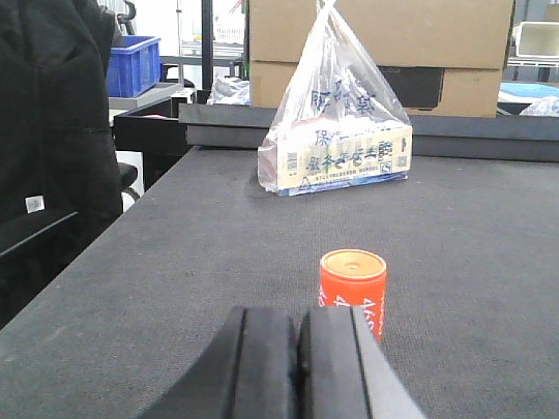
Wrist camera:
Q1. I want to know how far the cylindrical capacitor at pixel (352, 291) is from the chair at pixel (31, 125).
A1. 31.8 inches

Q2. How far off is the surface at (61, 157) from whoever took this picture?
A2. 38.4 inches

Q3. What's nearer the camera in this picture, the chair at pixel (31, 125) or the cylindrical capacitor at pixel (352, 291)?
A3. the cylindrical capacitor

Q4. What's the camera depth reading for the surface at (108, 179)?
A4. 40.2 inches

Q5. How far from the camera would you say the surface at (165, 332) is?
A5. 15.4 inches

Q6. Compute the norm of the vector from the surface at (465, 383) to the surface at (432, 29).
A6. 26.8 inches

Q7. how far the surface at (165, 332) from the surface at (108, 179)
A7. 27.5 inches

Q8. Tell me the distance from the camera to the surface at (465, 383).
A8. 13.5 inches

